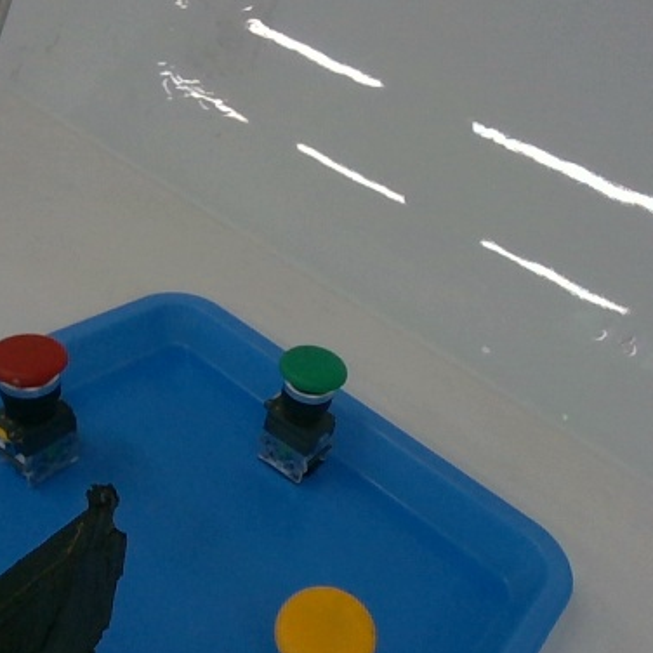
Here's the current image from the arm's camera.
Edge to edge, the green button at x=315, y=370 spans 3.6 cm.
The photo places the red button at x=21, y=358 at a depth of 33.8 cm.
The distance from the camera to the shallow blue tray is 38.7 cm.
